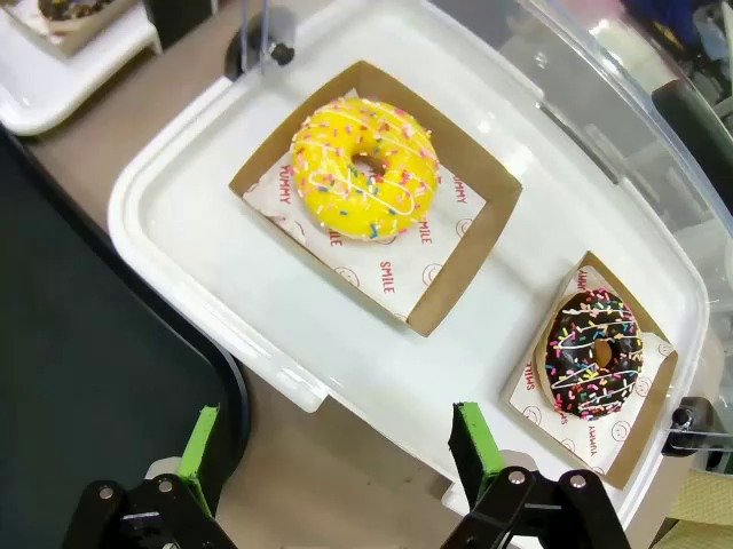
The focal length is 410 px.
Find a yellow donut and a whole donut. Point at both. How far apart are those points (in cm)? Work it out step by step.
Yellow donut: at (364, 206), depth: about 23.1 cm
Whole donut: at (589, 389), depth: about 24.4 cm
Difference in the image plane: about 18.9 cm
Depth difference = 24.4 - 23.1 = 1.3 cm
Distance = sqrt(difference in the image plane^2 + depth difference^2) = sqrt(18.9^2 + 1.3^2) = 18.9 cm
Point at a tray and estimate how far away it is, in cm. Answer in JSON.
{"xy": [253, 294], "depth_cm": 24.1}
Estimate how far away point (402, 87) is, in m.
0.257
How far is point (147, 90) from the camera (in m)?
0.251
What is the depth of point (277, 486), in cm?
22.9
